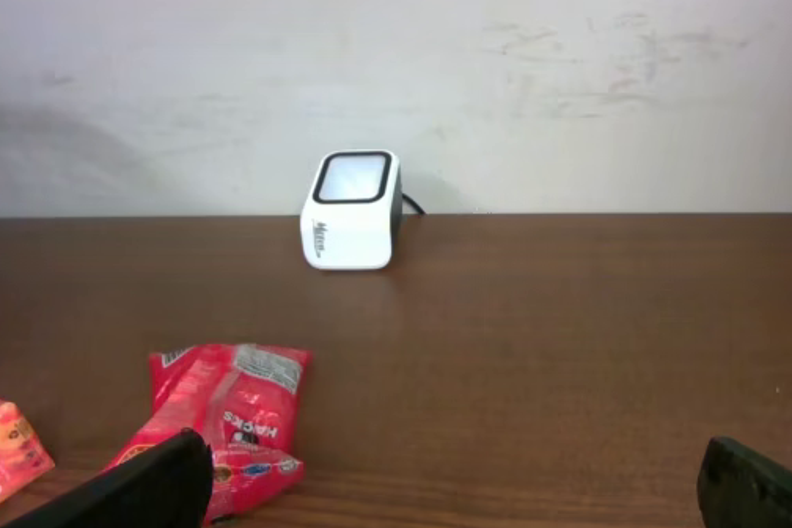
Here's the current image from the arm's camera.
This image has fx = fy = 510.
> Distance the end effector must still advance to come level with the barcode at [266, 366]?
20.6 cm
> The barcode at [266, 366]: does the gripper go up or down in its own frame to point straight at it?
down
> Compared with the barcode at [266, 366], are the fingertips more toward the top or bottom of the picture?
bottom
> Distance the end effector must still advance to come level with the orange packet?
14.1 cm
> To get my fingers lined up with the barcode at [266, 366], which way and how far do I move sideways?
12.4 cm to the left
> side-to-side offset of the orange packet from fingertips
25.4 cm to the left
